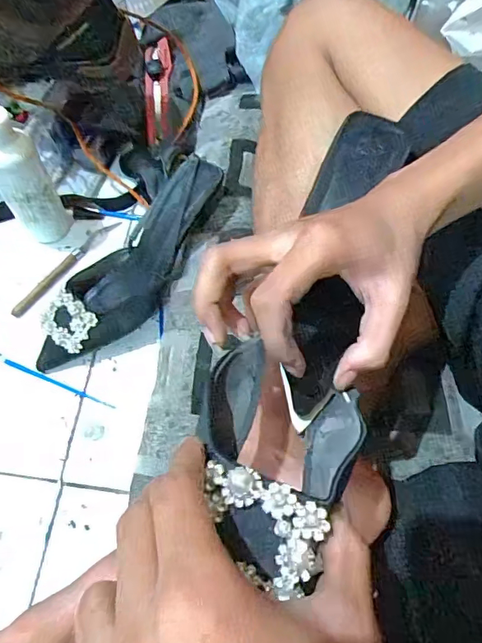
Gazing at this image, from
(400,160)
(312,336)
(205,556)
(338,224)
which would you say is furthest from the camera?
(400,160)

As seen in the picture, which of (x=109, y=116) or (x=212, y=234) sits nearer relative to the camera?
(x=212, y=234)

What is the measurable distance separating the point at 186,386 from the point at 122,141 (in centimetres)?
31.1

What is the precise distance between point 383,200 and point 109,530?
34.6 cm

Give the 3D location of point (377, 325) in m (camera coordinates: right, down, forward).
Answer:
(0.076, 0.002, 0.259)

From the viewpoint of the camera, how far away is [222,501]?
0.602ft

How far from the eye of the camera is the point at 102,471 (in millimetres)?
424

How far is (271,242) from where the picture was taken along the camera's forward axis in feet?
0.834

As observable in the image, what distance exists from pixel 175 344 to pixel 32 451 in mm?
169

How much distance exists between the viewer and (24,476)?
426 millimetres

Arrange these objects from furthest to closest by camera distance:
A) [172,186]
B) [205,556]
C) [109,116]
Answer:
[109,116]
[172,186]
[205,556]

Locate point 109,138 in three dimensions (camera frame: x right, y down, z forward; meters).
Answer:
(-0.150, -0.210, 0.531)

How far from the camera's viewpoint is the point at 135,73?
46.4 centimetres

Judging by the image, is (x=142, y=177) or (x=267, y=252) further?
(x=142, y=177)

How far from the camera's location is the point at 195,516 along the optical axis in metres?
0.152

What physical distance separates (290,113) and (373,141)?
8.6 centimetres

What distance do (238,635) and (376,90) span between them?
43.0cm

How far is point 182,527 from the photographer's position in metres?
0.147

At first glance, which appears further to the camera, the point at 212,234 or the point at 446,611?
the point at 212,234

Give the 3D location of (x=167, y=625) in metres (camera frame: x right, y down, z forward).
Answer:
(-0.019, 0.080, 0.122)

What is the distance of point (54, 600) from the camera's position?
0.231m

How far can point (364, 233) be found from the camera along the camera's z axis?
251 mm

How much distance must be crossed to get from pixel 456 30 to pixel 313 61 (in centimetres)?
25.9
